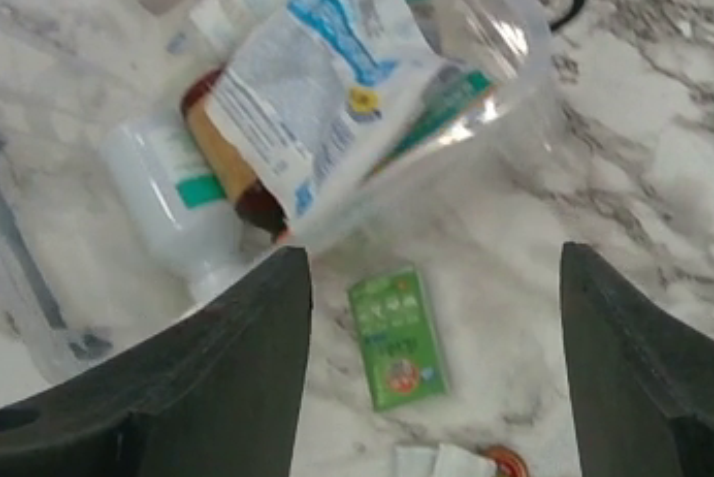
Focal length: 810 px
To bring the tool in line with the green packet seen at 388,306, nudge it left.
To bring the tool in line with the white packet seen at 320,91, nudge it left.
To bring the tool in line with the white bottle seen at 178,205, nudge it left.
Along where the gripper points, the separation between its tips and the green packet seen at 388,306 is 10.4 centimeters.
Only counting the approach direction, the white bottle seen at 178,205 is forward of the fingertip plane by 14.0 centimeters.
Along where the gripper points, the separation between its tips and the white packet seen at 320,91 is 16.7 centimeters.
